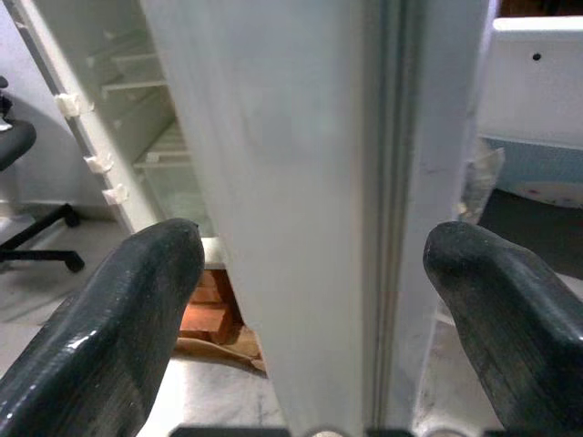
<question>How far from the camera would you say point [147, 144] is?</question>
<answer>34.6 in</answer>
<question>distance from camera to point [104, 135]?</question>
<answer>29.5 in</answer>
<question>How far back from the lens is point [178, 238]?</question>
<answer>3.4 in</answer>
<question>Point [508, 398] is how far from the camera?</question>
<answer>2.7 in</answer>
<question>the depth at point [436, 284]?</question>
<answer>3.7 in</answer>
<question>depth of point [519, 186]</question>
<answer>24.5 in</answer>
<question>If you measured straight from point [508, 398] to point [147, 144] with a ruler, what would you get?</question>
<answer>36.2 in</answer>
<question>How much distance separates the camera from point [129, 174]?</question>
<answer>32.4 in</answer>
